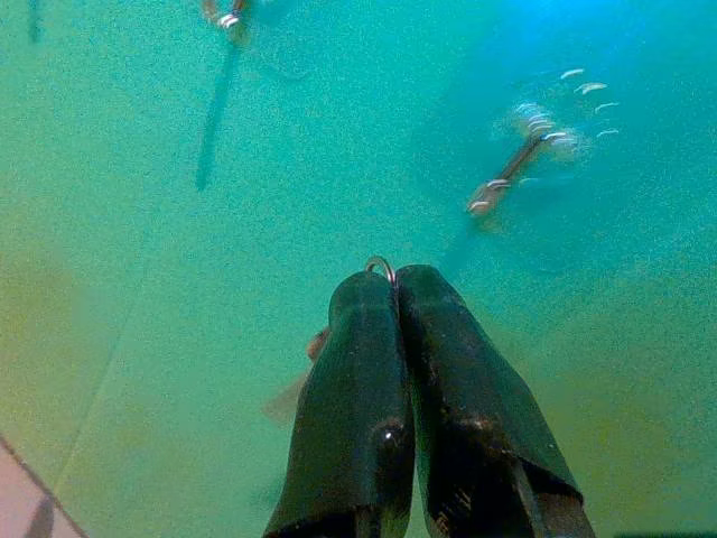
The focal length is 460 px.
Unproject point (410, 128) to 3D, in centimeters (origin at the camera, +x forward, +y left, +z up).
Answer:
(13.4, -1.5, 4.0)

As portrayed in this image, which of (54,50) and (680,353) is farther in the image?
(54,50)

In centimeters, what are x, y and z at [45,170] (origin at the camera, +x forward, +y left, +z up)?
(20.2, 14.0, 4.1)

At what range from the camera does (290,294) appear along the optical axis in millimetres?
166

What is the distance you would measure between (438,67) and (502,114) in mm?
22

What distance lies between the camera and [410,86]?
13.0 cm

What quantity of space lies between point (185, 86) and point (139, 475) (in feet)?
0.62

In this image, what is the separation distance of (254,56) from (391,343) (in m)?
0.12

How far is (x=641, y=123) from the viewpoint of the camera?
0.11 meters

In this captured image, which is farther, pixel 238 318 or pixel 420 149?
pixel 238 318

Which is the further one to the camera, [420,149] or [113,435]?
[113,435]

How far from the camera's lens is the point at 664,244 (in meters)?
0.12

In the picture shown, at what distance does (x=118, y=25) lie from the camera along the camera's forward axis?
167mm

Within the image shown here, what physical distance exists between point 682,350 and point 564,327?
0.03 m

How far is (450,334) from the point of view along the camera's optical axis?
70mm

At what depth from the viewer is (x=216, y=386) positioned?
19.1 centimetres

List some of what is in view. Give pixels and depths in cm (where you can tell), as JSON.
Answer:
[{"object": "ring", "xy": [382, 263]}, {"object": "hook", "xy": [518, 164], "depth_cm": 12.5}]

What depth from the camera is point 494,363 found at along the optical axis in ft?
0.22
